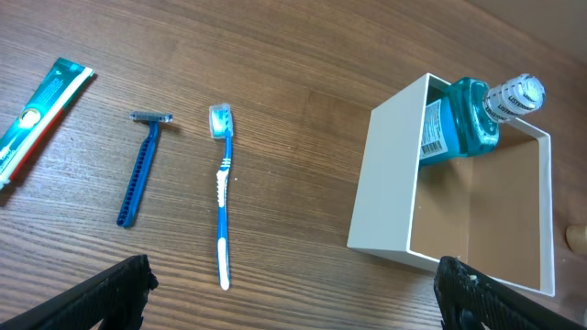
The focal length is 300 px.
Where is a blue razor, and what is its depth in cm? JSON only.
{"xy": [151, 117], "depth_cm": 29.1}
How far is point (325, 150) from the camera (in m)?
0.360
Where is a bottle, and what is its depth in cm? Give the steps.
Position in the image: (463, 115)
Edge pixels: (472, 78), (487, 152)
Size in the image = √((487 - 472)² + (152 - 78)²) = 76 px
Real size ≈ 7.0 cm
Distance = focal length · real size / size in the image = 300 · 7.0 / 76 = 27.6 cm
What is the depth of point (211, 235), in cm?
29.7
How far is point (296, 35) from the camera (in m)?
0.384
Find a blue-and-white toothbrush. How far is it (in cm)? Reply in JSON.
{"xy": [221, 117], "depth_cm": 31.3}
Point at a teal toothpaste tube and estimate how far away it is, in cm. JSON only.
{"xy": [68, 74], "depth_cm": 27.8}
